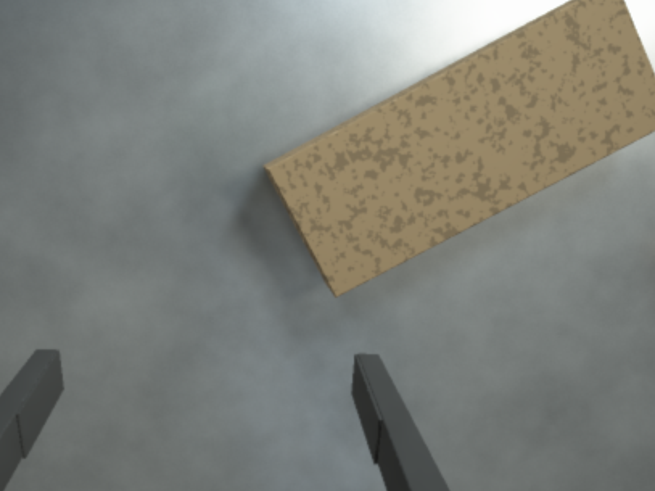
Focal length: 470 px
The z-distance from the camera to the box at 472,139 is 0.240 m.
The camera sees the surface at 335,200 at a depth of 0.233 m.
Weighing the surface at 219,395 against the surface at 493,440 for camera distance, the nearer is the surface at 219,395.
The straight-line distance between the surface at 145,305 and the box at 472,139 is 0.188 m.
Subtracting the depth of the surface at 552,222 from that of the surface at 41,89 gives -0.077 m.
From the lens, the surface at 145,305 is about 0.250 m away.
